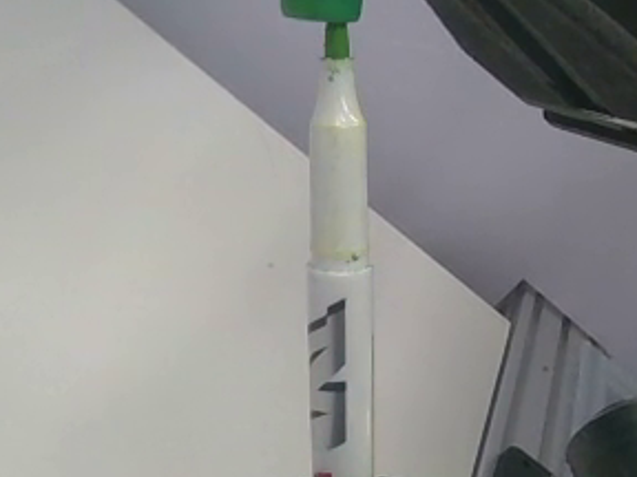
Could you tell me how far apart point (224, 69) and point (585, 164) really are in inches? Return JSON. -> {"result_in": 11.2}
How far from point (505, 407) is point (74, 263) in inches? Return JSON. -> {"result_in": 11.5}
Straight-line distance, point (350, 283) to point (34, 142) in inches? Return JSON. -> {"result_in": 15.7}
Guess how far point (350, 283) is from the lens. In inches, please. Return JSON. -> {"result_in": 4.9}
